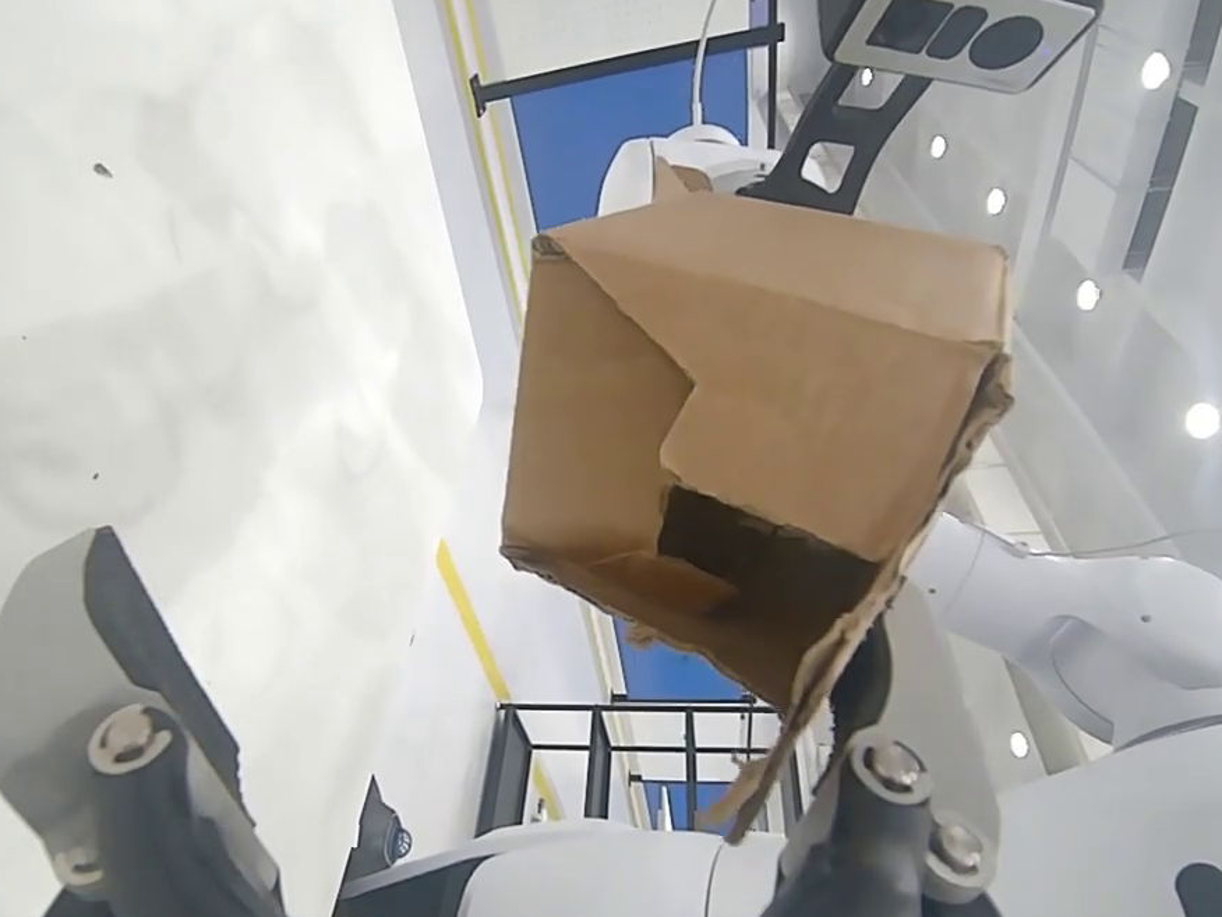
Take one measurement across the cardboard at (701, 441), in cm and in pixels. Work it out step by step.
Actual size ≈ 7.5 cm
Edges: (524, 333), (904, 565)
Apparent size = √((904 - 524)² + (565 - 333)²) = 445 px
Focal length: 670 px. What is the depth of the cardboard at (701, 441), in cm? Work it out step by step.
Depth = focal length × actual size / apparent size = 670 × 7.5 / 445 = 11.3 cm
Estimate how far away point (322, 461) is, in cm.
36.6
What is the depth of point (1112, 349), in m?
4.441
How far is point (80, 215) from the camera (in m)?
0.213
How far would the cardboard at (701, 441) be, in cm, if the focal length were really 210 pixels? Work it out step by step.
Depth = focal length × actual size / apparent size = 210 × 7.5 / 445 = 3.5 cm
